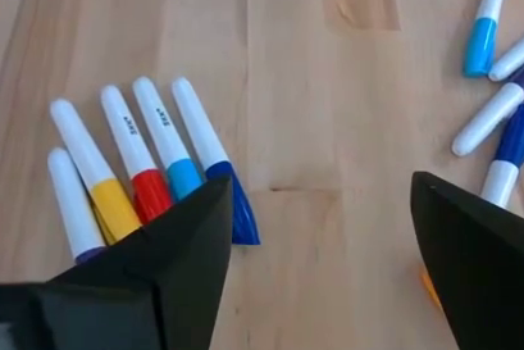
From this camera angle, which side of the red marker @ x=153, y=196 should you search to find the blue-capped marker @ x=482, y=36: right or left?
Right

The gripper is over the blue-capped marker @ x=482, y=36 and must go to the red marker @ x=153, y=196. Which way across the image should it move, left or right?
Left

